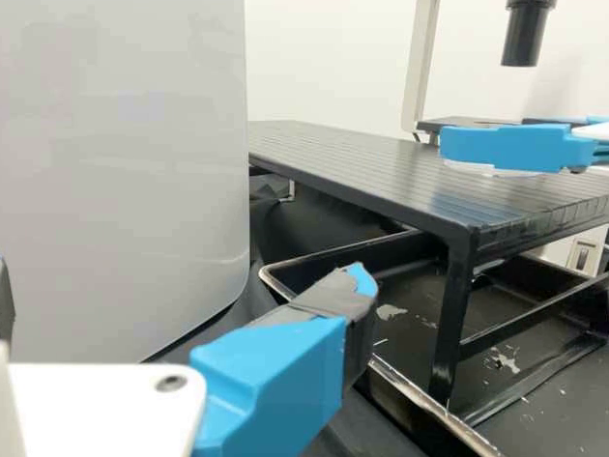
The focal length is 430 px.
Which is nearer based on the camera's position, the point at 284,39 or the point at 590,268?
the point at 590,268

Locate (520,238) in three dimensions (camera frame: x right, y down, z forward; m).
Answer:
(0.127, 0.006, 0.259)

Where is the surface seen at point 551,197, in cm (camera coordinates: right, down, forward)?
(16.7, -2.1, 29.8)

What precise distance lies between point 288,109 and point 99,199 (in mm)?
973

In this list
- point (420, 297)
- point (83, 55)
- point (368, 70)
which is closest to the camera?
point (83, 55)

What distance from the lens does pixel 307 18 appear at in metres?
1.095

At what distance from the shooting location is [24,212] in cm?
25.6

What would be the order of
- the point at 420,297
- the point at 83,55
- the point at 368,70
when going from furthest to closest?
the point at 368,70 → the point at 420,297 → the point at 83,55

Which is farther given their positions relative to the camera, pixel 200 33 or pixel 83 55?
pixel 200 33

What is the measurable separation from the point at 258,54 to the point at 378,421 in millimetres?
1104

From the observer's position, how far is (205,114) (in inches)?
13.60

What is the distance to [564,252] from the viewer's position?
0.568 m

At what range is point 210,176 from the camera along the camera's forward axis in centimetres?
36.4

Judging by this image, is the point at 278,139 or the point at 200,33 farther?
the point at 278,139

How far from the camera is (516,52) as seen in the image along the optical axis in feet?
1.928

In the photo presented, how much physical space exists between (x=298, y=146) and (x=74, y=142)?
0.857 ft

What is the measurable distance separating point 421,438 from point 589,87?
24.87 inches

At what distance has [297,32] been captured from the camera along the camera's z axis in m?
1.119

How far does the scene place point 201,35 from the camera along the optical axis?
0.327 m

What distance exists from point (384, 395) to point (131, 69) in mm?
278

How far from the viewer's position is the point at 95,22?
0.865 ft

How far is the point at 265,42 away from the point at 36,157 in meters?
1.030

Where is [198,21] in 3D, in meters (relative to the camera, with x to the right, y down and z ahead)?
(-0.078, -0.153, 0.323)
